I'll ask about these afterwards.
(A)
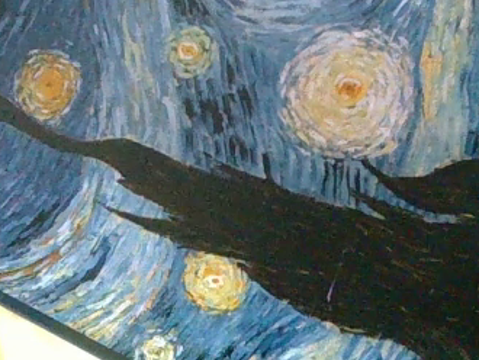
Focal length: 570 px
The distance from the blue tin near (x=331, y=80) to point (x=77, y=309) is 6.4 cm.
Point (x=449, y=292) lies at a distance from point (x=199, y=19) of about 6.6 cm.
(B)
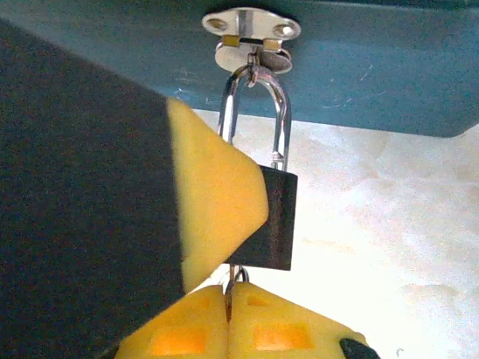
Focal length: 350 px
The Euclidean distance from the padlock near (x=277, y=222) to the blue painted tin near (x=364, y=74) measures 4.8 cm.
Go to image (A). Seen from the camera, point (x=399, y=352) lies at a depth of 9.6 cm.
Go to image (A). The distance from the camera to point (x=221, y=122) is 10.6 cm.
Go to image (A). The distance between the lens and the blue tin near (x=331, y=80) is 10.4 cm.
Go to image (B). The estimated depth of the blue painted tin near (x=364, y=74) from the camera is 9.7 cm.
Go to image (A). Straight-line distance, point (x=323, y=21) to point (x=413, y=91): 2.1 cm.
